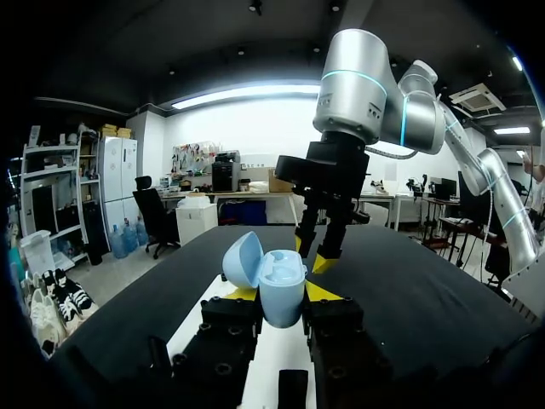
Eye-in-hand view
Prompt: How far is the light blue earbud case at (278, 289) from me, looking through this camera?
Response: 3.4 in

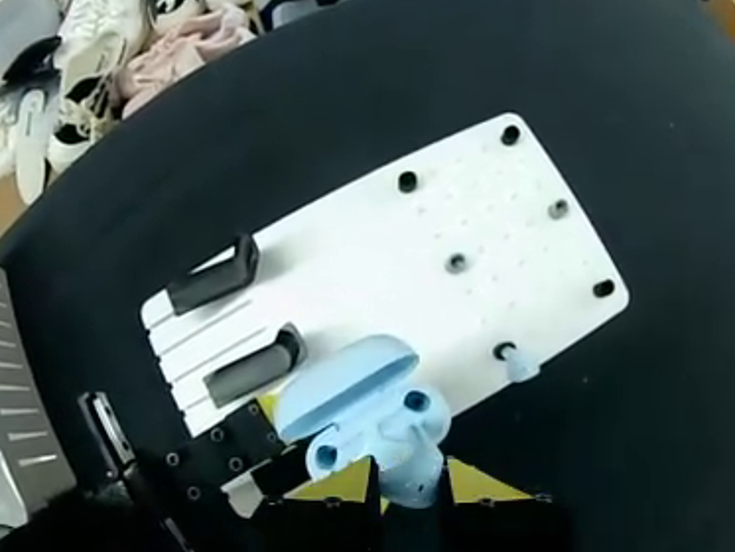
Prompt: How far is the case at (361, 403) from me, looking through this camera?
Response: 4.5 in

